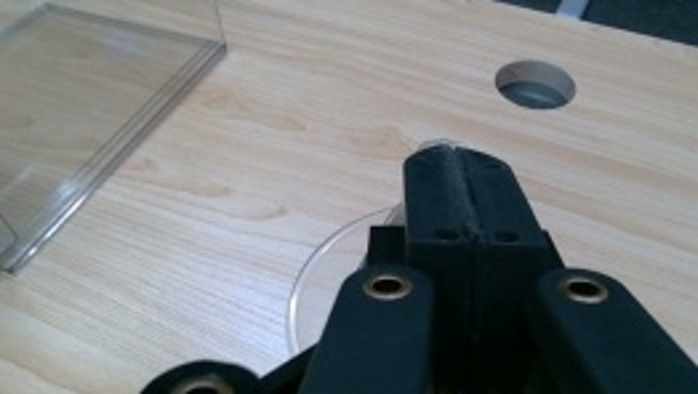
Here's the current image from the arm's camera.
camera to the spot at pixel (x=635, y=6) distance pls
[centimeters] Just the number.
157.0
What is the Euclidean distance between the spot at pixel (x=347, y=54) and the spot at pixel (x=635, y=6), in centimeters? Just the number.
151.8
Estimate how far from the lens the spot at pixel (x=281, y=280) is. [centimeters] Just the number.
26.6
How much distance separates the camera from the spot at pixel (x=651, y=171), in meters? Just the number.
0.297
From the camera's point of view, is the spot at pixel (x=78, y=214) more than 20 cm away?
Yes
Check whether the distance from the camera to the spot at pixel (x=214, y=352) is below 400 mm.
Yes
